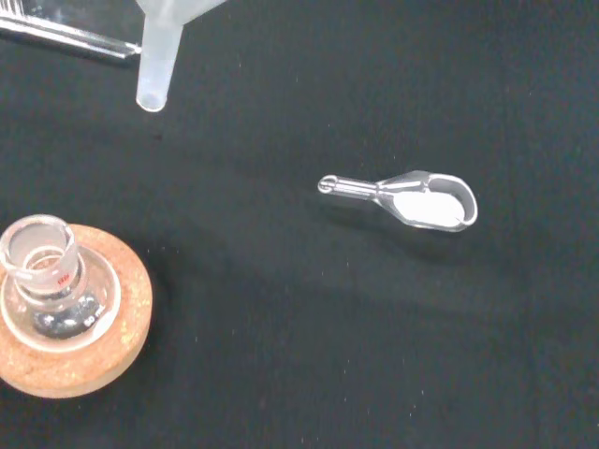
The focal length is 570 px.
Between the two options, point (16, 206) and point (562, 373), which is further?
point (562, 373)

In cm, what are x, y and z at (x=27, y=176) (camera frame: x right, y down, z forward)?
(-14.9, -2.7, 31.4)

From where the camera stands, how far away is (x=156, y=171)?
33.7cm

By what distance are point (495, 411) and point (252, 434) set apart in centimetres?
14.3

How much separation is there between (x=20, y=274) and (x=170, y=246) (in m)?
0.115

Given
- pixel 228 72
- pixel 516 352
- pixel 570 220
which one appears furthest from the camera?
pixel 570 220

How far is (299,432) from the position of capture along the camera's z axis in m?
0.295

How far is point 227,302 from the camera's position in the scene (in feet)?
1.032

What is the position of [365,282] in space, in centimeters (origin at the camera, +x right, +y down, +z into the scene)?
(3.8, 3.4, 34.4)

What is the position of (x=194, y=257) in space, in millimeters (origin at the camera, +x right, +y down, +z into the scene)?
(-60, 18, 320)

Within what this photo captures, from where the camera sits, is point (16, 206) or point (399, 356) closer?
point (16, 206)

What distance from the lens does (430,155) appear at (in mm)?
404

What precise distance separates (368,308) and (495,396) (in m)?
0.089

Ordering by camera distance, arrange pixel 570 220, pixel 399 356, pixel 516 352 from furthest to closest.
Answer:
pixel 570 220, pixel 516 352, pixel 399 356

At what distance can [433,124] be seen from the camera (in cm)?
41.8

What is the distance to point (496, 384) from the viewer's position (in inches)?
13.37

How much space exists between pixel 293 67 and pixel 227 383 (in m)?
0.223

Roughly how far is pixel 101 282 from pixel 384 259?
0.171m

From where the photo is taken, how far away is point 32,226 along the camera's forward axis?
215mm

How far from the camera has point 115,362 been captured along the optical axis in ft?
0.855

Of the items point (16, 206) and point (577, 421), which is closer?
point (16, 206)

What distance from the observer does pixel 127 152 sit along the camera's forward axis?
1.107 ft

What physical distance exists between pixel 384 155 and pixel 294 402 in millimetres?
179
